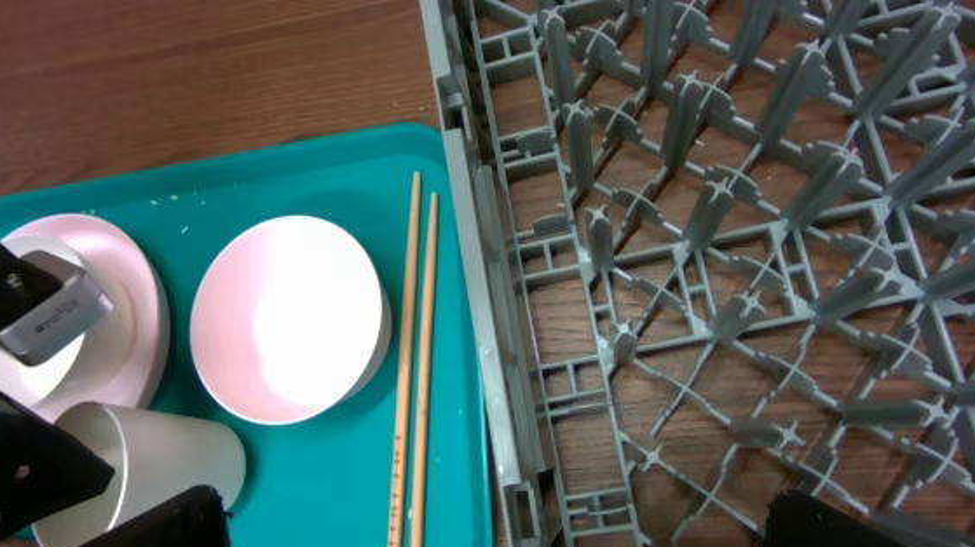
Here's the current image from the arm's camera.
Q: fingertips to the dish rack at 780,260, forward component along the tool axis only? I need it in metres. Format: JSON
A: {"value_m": 0.215}
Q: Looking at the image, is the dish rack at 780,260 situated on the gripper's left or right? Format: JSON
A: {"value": "right"}
